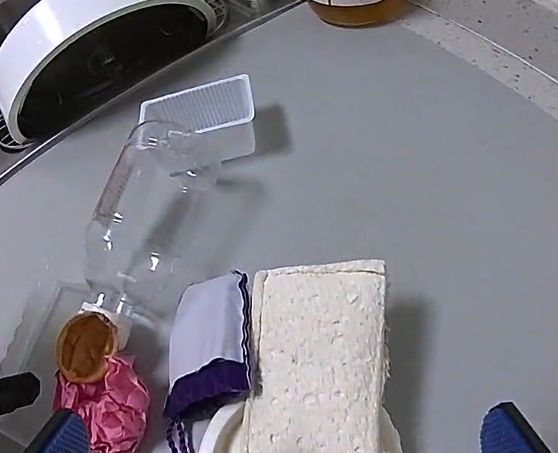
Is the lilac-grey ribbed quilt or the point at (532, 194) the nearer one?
not in this picture
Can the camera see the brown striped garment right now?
no
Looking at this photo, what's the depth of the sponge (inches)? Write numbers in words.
seven inches
